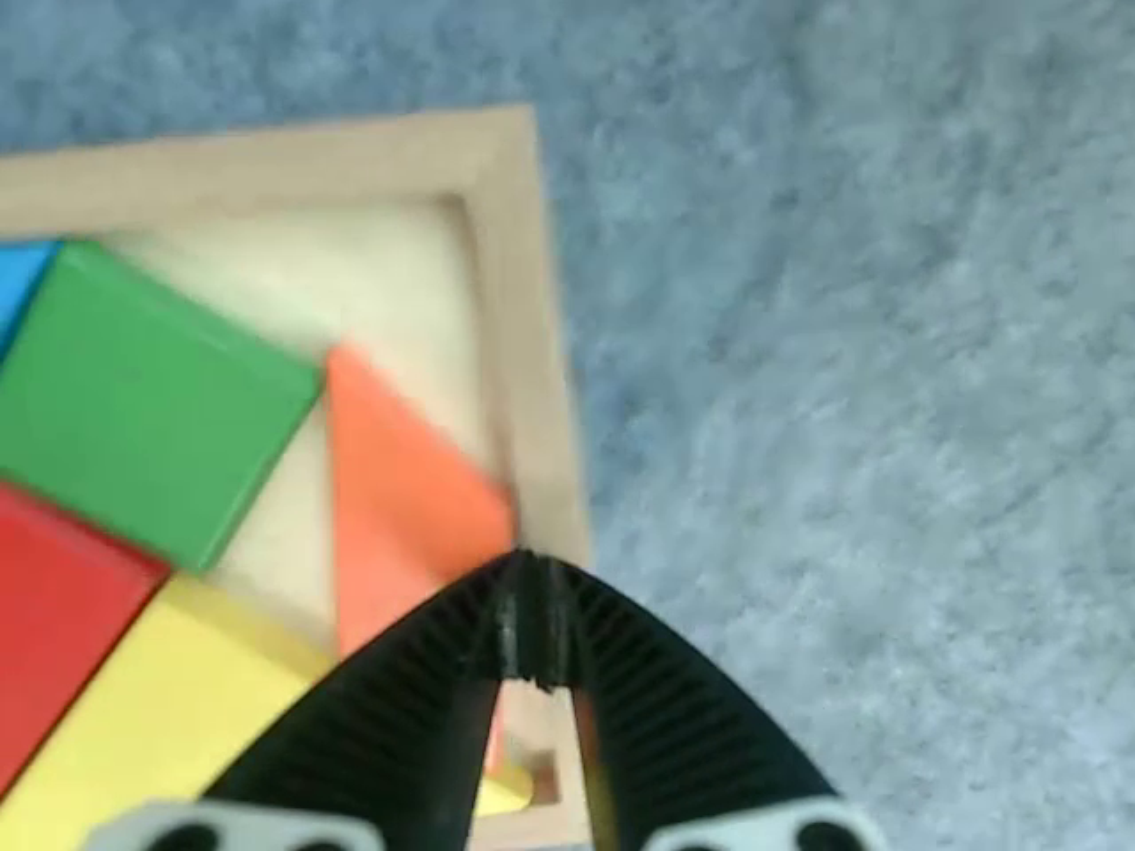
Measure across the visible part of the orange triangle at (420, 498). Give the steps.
Actual span ≈ 2.5 cm
Edges: (333, 501), (508, 495)
Apparent span = √((508 - 333)² + (501 - 495)²) = 175 px
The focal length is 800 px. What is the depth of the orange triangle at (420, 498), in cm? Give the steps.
Depth = focal length × actual span / apparent span = 800 × 2.5 / 175 = 11.4 cm
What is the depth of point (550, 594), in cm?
11.6
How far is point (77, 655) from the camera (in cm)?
11.9
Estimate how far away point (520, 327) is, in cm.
10.9
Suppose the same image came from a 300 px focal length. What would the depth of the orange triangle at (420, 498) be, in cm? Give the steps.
Depth = focal length × actual span / apparent span = 300 × 2.5 / 175 = 4.3 cm
